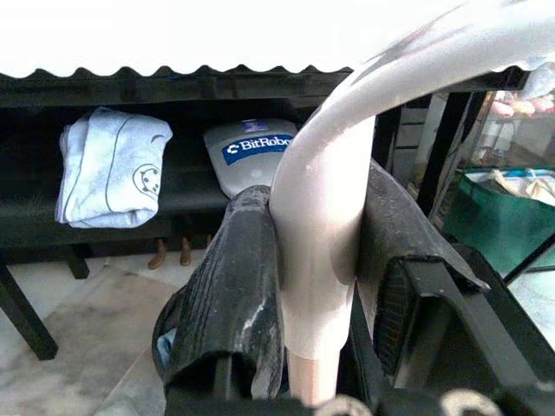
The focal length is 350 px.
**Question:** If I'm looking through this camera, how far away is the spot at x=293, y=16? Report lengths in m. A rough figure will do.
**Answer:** 0.51 m

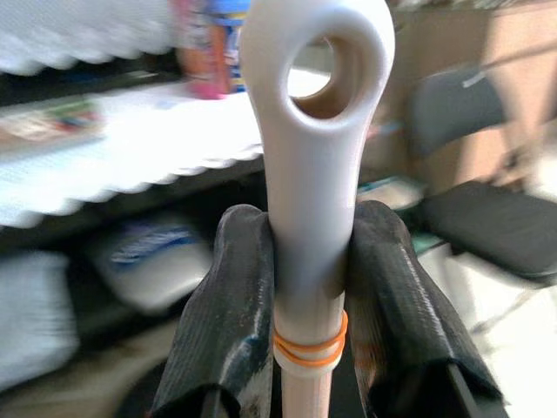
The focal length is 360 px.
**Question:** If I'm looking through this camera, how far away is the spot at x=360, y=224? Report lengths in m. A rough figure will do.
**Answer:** 0.09 m

